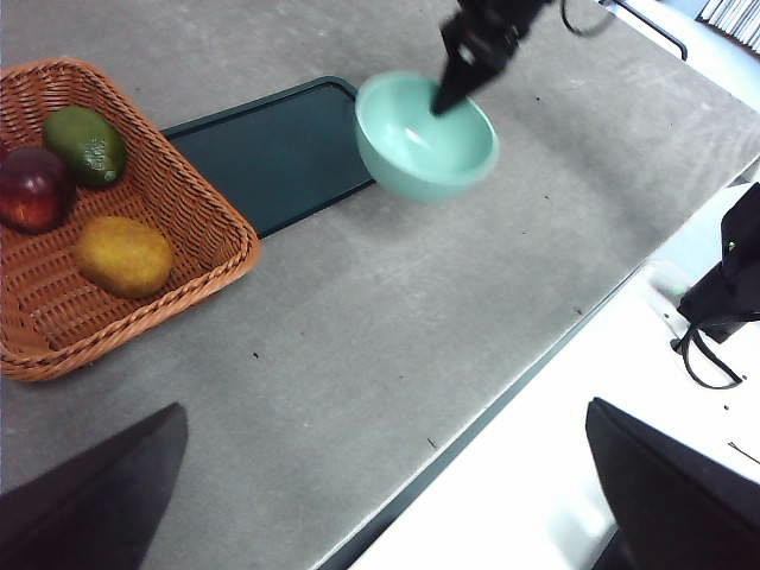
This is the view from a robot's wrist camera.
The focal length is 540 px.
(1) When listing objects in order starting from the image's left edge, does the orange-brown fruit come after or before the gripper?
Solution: before
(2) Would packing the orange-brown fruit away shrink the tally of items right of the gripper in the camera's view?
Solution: no
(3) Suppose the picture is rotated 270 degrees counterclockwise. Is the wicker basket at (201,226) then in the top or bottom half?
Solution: top
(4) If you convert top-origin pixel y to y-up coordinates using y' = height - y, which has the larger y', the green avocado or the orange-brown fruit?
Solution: the green avocado
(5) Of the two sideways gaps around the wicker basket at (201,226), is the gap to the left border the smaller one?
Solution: yes
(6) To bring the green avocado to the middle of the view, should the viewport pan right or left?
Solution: left
